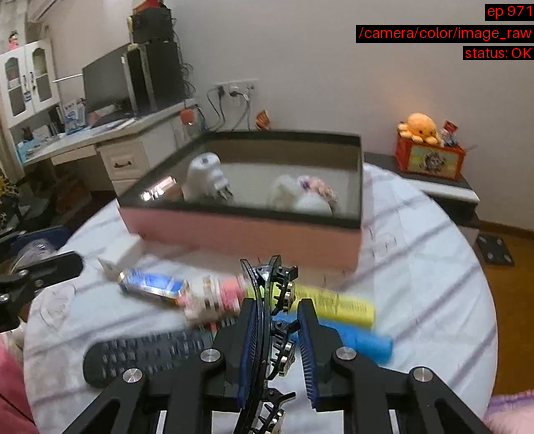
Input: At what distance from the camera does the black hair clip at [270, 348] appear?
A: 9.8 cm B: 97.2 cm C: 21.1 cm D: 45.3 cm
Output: A: 9.8 cm
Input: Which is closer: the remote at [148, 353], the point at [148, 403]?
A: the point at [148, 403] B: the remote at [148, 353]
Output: A: the point at [148, 403]
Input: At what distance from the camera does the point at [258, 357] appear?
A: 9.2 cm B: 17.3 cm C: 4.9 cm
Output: A: 9.2 cm
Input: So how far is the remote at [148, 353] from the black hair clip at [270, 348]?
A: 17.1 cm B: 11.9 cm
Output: B: 11.9 cm
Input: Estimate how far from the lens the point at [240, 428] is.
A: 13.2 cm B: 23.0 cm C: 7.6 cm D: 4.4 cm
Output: C: 7.6 cm
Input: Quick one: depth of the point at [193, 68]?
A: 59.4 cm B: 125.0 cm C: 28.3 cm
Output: B: 125.0 cm
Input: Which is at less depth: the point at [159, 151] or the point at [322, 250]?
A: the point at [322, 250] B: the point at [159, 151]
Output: A: the point at [322, 250]
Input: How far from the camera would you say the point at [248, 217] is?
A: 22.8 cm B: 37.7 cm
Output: A: 22.8 cm
